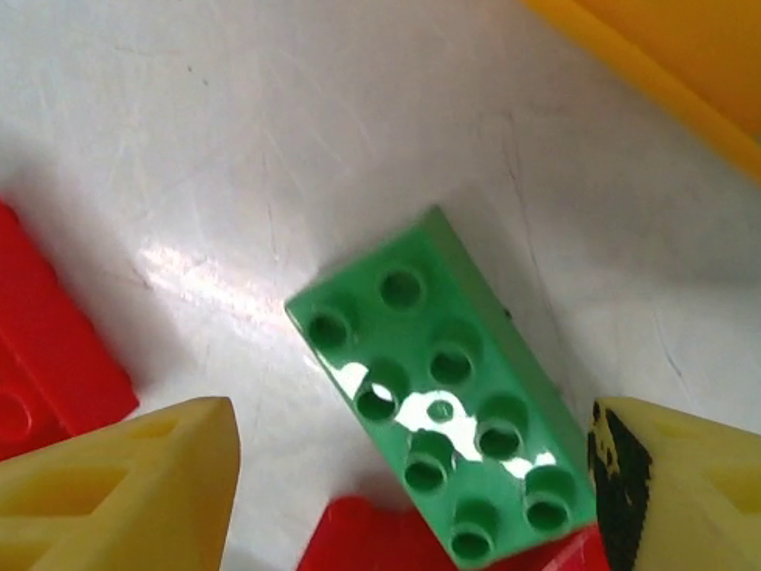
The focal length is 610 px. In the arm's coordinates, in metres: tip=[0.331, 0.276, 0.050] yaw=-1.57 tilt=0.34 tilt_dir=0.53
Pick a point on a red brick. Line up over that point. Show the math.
Red brick: pixel (5, 322)
Spot straight below the gripper: (429, 376)
Offset right in the picture ~ -0.091 m
Offset up in the picture ~ 0.004 m
Picture right, in the arm's axes = (cos(yaw), sin(yaw)) = (cos(-1.57), sin(-1.57)) = (0.001, -1.000)
Picture up, in the arm's axes = (-sin(yaw), cos(yaw)) = (1.000, 0.001)
Move = offset right * picture right + offset up * picture up = -0.091 * (0.001, -1.000) + 0.004 * (1.000, 0.001) = (0.004, 0.091) m
New position = tip + move = (0.331, 0.276) + (0.004, 0.091) = (0.335, 0.367) m
Distance to move = sqrt(0.004**2 + 0.091**2) = 0.091 m
Lined up before the move (within 0.02 m)? 0.091 >= 0.02, so no
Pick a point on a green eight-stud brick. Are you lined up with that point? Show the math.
Green eight-stud brick: pixel (439, 406)
Spot straight below the gripper: (429, 376)
Offset right in the picture ~ 0.002 m
Offset up in the picture ~ -0.006 m
Picture right, in the arm's axes = (cos(yaw), sin(yaw)) = (cos(-1.57), sin(-1.57)) = (0.001, -1.000)
Picture up, in the arm's axes = (-sin(yaw), cos(yaw)) = (1.000, 0.001)
Move = offset right * picture right + offset up * picture up = 0.002 * (0.001, -1.000) + (-0.006) * (1.000, 0.001) = (-0.006, -0.002) m
New position = tip + move = (0.331, 0.276) + (-0.006, -0.002) = (0.325, 0.274) m
Distance to move = sqrt((-0.006)**2 + (-0.002)**2) = 0.006 m
Lined up (within 0.02 m)? 0.006 < 0.02, so yes
